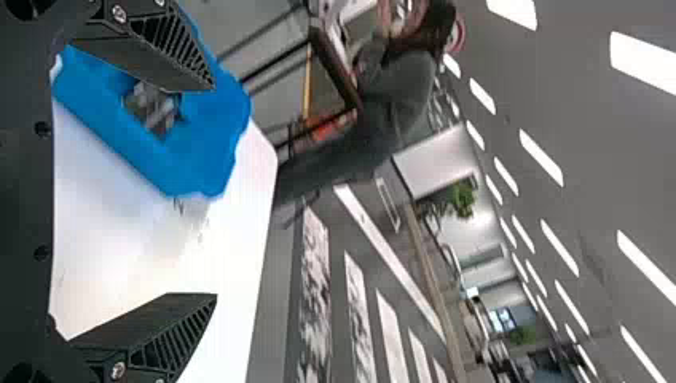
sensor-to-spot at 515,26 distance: 12.8 ft.
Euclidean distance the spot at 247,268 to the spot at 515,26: 14.5 ft.
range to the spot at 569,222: 15.9 ft.
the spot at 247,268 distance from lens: 1.9 ft.
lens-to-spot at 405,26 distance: 4.7 ft.
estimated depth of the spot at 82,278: 1.1 ft.
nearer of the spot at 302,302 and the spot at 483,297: The spot at 302,302.
